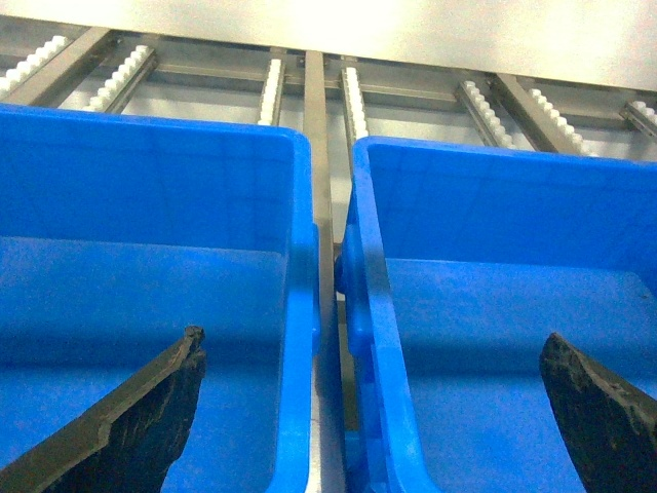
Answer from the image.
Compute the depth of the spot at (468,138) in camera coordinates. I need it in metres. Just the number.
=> 0.986
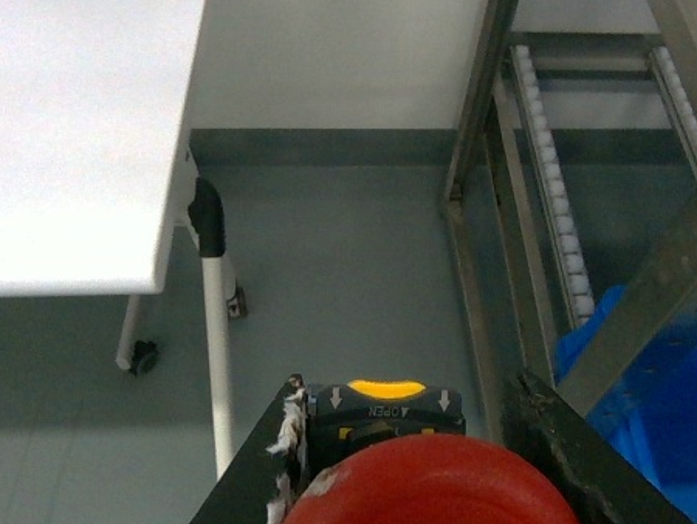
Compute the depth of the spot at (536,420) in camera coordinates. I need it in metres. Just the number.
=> 0.086
